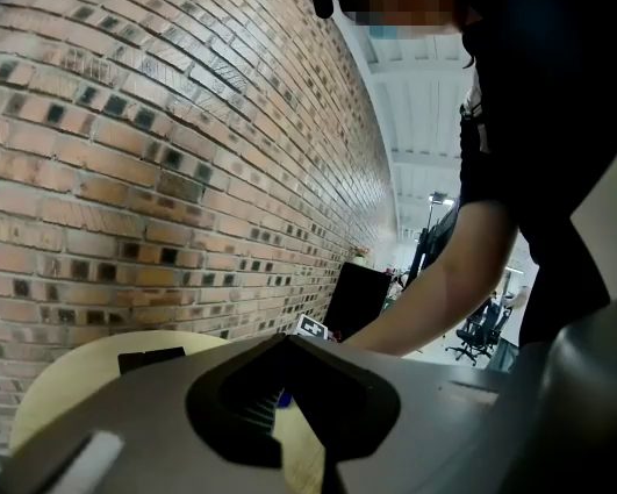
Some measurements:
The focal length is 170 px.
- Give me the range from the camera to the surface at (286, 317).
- about 98.7cm
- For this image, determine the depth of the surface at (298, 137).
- about 69.3cm
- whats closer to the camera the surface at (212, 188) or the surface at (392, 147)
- the surface at (212, 188)
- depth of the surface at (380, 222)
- about 277.0cm
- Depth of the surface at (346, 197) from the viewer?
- about 130.5cm
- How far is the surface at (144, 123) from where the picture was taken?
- about 24.5cm
